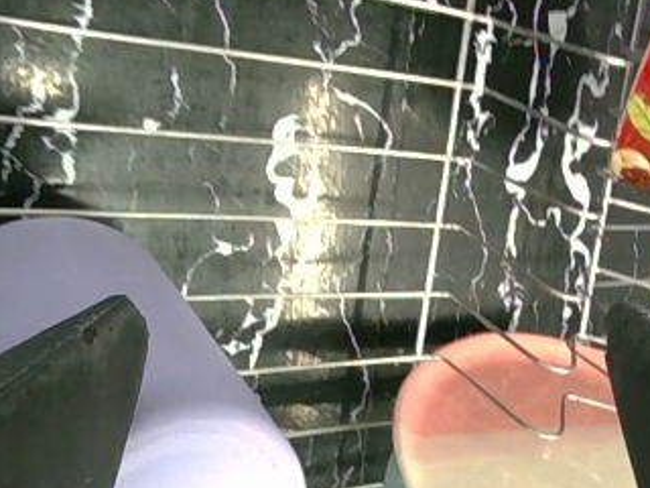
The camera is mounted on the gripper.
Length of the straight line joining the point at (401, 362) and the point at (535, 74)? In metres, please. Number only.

0.157

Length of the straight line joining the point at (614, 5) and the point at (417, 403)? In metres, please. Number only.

0.235

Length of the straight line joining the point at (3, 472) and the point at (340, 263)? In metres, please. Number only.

0.262

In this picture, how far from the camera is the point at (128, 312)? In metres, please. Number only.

0.141

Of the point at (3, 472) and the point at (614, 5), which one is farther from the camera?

point at (614, 5)

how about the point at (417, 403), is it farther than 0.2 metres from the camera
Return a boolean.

true

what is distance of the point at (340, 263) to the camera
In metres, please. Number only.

0.353

